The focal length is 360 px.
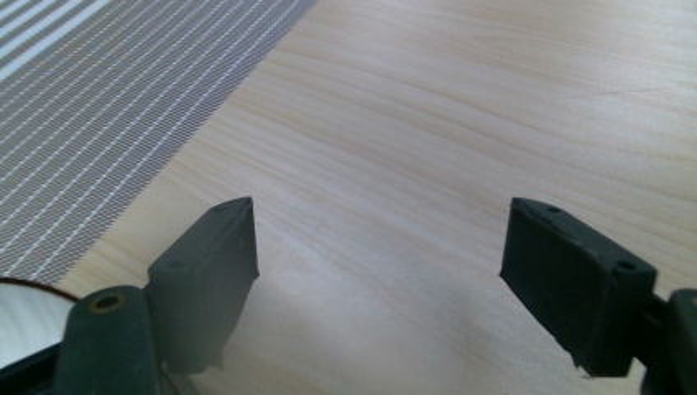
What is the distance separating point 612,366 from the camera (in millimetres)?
69

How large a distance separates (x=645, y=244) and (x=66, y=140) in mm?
282

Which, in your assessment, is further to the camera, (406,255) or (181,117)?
(181,117)

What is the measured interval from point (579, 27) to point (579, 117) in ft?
0.228

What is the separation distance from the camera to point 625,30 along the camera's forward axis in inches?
7.74

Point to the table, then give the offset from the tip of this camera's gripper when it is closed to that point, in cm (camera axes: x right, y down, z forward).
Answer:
[461,107], offset (4.9, -5.3, 6.8)

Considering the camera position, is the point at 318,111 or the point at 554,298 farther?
the point at 318,111

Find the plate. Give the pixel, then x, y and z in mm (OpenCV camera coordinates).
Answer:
(23, 318), at (-127, 48, 139)

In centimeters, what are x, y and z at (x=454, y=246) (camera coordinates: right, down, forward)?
(4.4, 2.0, 14.5)

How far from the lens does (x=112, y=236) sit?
163 mm

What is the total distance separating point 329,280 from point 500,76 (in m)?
0.139

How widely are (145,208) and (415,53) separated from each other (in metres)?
0.164

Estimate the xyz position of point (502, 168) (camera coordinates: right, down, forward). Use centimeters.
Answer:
(7.0, -1.3, 16.0)

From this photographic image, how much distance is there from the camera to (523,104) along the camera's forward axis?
6.98 inches

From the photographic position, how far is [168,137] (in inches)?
7.46

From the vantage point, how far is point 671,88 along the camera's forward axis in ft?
0.569

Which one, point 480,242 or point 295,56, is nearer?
point 480,242

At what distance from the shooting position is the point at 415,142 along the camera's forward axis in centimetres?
17.2

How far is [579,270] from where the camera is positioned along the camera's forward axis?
72mm
